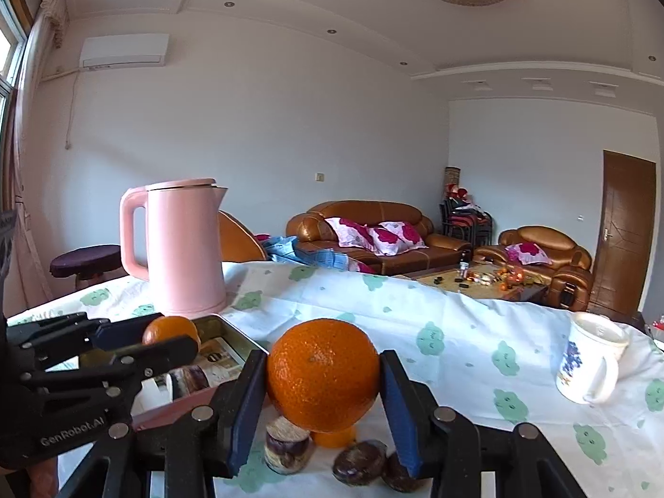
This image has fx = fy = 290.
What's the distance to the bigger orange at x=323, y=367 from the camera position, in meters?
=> Maybe 0.102 m.
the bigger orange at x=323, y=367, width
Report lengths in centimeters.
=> Looks like 4.3 cm.
